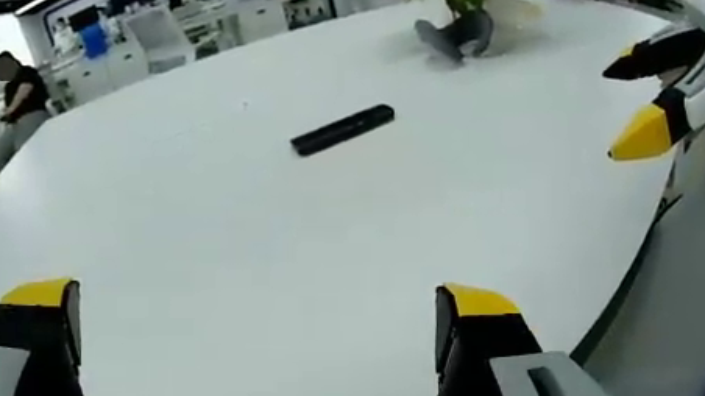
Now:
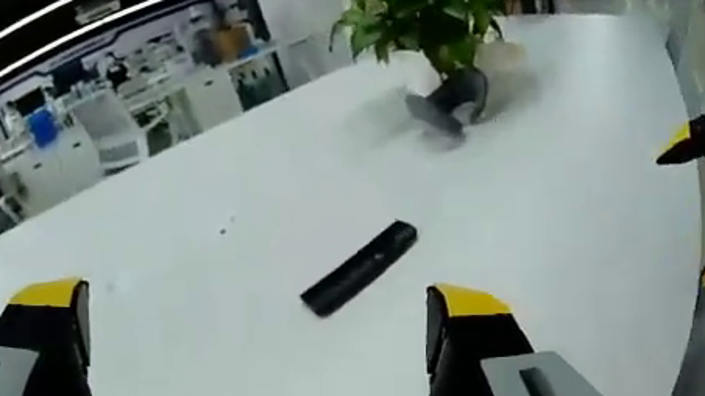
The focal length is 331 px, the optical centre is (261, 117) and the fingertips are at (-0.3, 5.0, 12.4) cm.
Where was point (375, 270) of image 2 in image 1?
[354, 131]
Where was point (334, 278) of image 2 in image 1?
[320, 132]
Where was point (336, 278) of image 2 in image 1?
[322, 132]
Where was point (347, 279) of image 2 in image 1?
[330, 134]
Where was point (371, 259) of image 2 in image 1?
[353, 125]
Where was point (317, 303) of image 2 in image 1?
[302, 145]
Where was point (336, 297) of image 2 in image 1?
[318, 143]
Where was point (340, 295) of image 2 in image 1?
[322, 143]
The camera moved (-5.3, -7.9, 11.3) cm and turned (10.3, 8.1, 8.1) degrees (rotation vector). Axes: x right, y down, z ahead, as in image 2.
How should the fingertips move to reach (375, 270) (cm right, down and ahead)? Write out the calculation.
Same point in image 1: (354, 131)
Lens distortion: too large to triangulate
Depth ≈ 31.4 cm
Right of the camera ≈ 12.3 cm
Down from the camera ≈ 16.5 cm
Offset = (right, down, depth) - fingertips = (12.3, 16.5, 31.4) - (-0.3, 5.0, 12.4) = (12.6, 11.5, 19.0) cm
If I closed now, would that point be between the fingertips? no
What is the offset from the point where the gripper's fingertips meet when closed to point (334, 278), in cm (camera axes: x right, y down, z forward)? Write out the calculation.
Same point in image 1: (320, 132)
Lens distortion: too large to triangulate
Depth ≈ 32.0 cm
Right of the camera ≈ 7.9 cm
Down from the camera ≈ 17.3 cm
Offset = (right, down, depth) - fingertips = (7.9, 17.3, 32.0) - (-0.3, 5.0, 12.4) = (8.2, 12.3, 19.6) cm
If I closed now, would that point be between the fingertips? no
